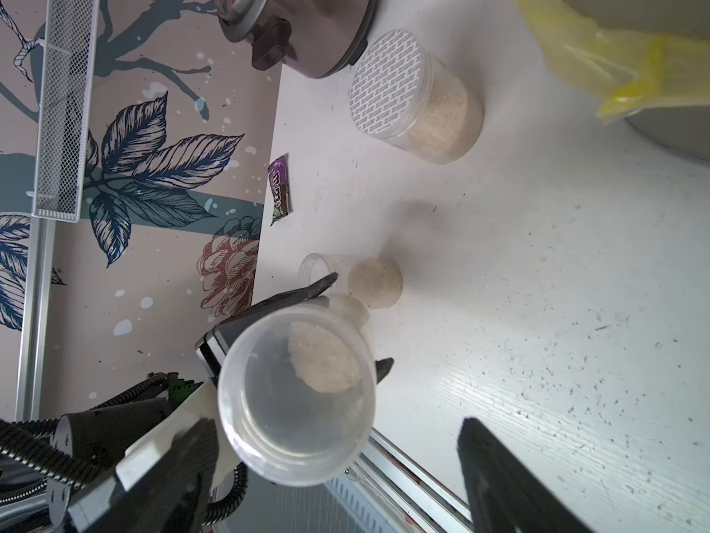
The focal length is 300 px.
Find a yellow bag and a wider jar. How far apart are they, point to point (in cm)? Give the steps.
Yellow bag: pixel (637, 69), depth ≈ 10.9 cm
Wider jar: pixel (415, 108), depth ≈ 25.6 cm
Difference across the image ≈ 7.2 cm
Depth difference = 25.6 − 10.9 = 14.7 cm
Distance = √(difference across the image² + depth difference²) = √(7.2² + 14.7²) = 16.4 cm
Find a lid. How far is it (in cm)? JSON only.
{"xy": [385, 84], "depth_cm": 26.8}
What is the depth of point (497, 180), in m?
0.311
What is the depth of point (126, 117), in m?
0.555
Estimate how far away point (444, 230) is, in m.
0.351
